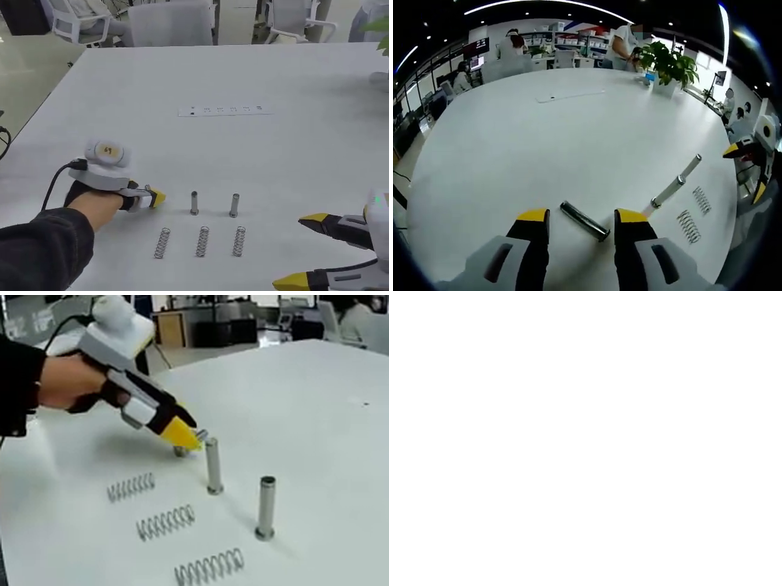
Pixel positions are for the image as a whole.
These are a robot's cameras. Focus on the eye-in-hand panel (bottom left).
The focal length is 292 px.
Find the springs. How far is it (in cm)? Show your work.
Pixel: (165, 520)
Edges: (137, 532), (194, 512)
Size in the image = sqrt((194 - 137)^2 + (532 - 512)^2) = 60 px
Physical size: about 5.7 cm
Distance from the camera = focal length * physical size / size in the image = 292 * 5.7 / 60 = 27.7 cm
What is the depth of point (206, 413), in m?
0.46
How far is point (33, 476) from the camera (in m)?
0.37
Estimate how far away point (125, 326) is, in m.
0.27
